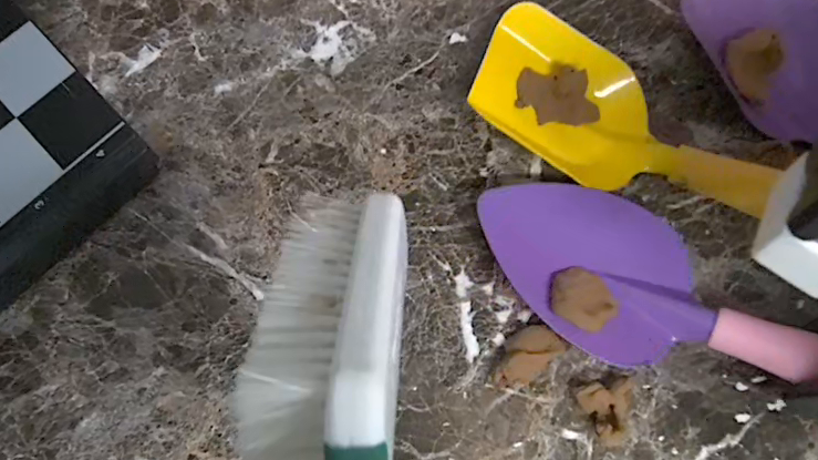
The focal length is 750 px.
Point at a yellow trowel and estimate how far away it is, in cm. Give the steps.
Position in the image: (578, 119)
Edges: (488, 47), (721, 202)
Apparent span = √((721 - 488)² + (202 - 47)²) = 280 px
Actual span ≈ 12.8 cm
Depth = focal length × actual span / apparent span = 750 × 12.8 / 280 = 34.3 cm
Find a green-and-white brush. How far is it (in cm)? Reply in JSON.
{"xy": [320, 368], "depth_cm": 13.1}
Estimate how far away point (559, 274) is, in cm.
31.9
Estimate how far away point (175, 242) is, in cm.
33.5
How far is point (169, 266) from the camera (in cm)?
33.2
